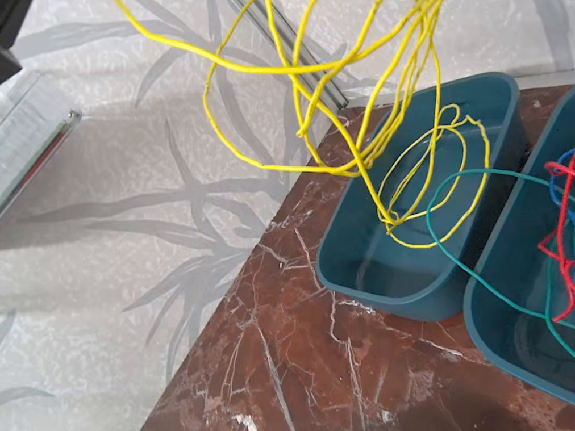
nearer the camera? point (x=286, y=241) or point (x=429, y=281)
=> point (x=429, y=281)
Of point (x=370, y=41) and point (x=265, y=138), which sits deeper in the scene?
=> point (x=265, y=138)
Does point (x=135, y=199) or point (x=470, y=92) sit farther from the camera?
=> point (x=135, y=199)
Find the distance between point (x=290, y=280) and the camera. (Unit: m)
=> 0.55
